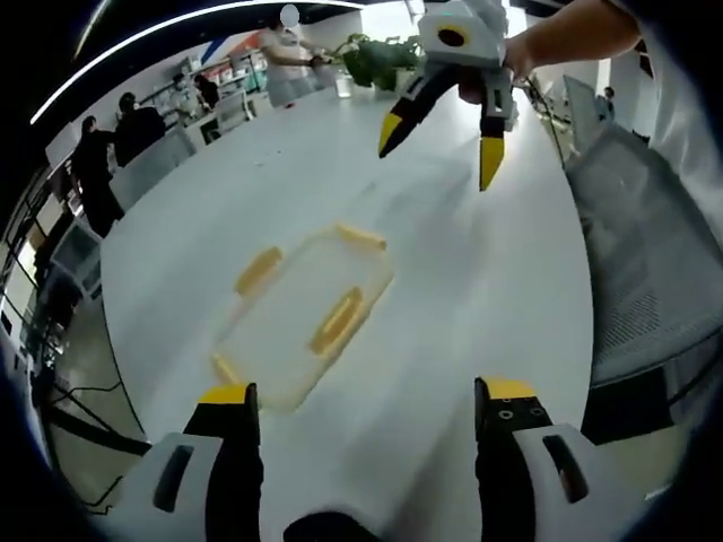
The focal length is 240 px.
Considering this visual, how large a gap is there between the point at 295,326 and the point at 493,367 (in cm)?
17.0

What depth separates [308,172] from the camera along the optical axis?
1.247 feet

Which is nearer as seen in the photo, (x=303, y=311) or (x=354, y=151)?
(x=303, y=311)

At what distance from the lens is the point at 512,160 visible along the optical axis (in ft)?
1.18

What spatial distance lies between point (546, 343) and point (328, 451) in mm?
198

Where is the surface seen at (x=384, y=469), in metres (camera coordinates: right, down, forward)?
(0.012, 0.136, 0.124)

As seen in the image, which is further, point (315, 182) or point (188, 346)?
point (315, 182)

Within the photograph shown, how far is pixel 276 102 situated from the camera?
1.37 m

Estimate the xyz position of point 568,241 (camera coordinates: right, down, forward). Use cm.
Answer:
(25.9, -4.0, 22.7)

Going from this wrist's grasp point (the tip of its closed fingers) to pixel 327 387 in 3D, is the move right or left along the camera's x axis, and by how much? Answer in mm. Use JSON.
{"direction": "left", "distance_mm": 28}

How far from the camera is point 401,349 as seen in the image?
18.1 cm

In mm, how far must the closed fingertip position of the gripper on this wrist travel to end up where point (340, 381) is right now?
59

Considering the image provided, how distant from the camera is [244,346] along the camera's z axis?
194mm

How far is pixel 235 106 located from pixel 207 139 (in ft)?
1.68

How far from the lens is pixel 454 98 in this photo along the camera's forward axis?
27.72 inches

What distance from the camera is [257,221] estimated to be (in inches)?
12.17

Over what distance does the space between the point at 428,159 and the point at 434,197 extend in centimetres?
11.6

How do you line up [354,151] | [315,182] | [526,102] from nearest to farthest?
[315,182]
[354,151]
[526,102]

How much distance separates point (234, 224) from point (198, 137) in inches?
109.44

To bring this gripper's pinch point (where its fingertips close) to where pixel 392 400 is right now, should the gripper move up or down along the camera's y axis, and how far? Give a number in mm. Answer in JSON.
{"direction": "down", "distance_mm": 42}

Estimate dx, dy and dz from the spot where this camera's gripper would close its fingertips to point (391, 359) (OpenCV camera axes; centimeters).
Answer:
(2.1, 1.7, 5.2)

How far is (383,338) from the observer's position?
18.8 cm

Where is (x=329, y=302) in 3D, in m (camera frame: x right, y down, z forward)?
(-0.035, 0.027, 0.215)

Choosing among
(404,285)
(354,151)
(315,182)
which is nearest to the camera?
(404,285)

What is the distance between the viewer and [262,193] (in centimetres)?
35.7

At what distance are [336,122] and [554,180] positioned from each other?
55.3 cm

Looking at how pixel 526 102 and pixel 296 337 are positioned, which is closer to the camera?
pixel 296 337
